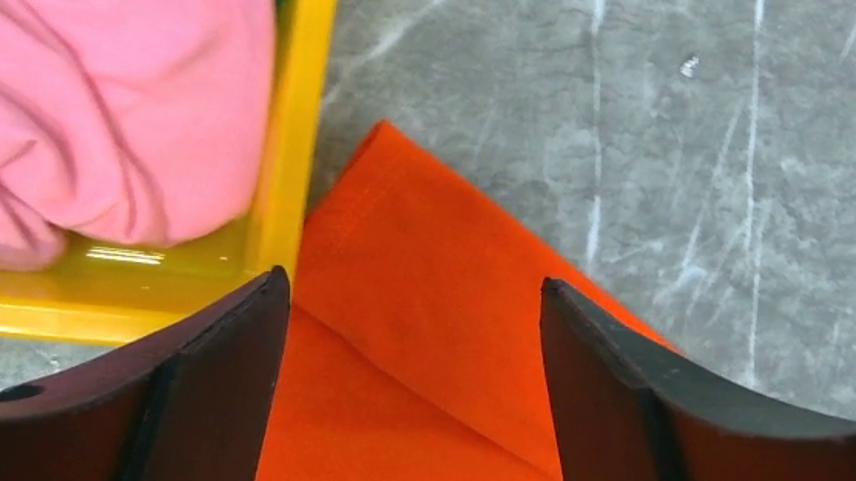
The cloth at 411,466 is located 15.7 cm from the end effector's fingertips.
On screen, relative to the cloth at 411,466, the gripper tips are higher.
